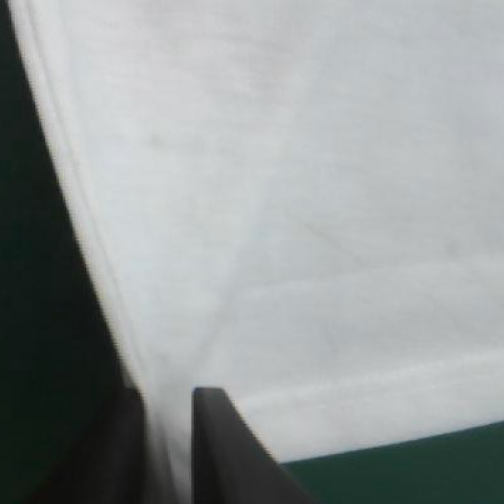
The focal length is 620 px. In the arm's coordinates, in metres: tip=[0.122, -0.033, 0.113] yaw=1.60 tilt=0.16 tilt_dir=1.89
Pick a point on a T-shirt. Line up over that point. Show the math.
T-shirt: at (320, 211)
Spot straight below the gripper: (151, 358)
Error right in the picture ≈ 0.046 m
Error up in the picture ≈ 0.031 m
Picture right, in the arm's axes = (cos(yaw), sin(yaw)) = (cos(1.60), sin(1.60)) = (-0.029, 1.000)
Picture up, in the arm's axes = (-sin(yaw), cos(yaw)) = (-1.000, -0.029)
Move = error right · picture right + error up · picture up = 0.046 · (-0.029, 1.000) + 0.031 · (-1.000, -0.029) = (-0.032, 0.045) m
Goal = tip + move = (0.122, -0.033) + (-0.032, 0.045) = (0.090, 0.012) m
Length of the move = √((-0.032)² + 0.045²) = 0.055 m
Already lined up (within 0.02 m)? 0.055 ≥ 0.02, so no
